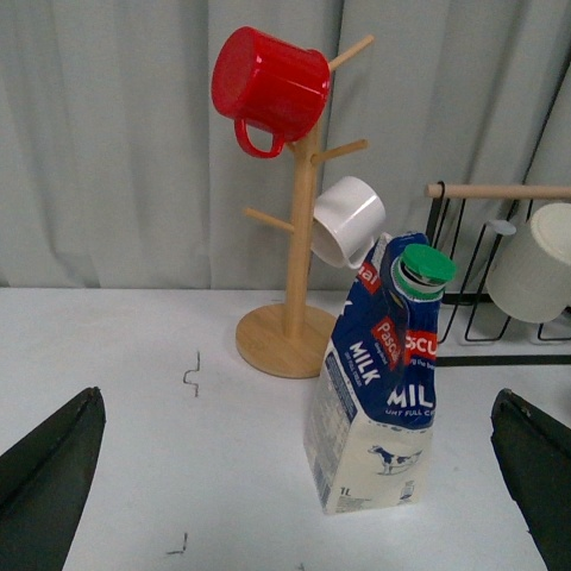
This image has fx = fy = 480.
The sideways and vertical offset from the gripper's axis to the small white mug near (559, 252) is 0.267 m to the right and 0.107 m down.
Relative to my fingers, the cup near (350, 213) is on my right.
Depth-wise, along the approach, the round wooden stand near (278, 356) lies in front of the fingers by 0.325 m.
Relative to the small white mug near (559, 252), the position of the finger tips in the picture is lower.
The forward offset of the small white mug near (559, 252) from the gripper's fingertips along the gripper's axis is 0.298 m.
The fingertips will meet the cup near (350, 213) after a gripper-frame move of 0.093 m to the right, 0.096 m down and 0.363 m forward.
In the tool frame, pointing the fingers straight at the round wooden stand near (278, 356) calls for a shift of 0.026 m to the right and 0.240 m down.
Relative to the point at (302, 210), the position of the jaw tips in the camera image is lower.
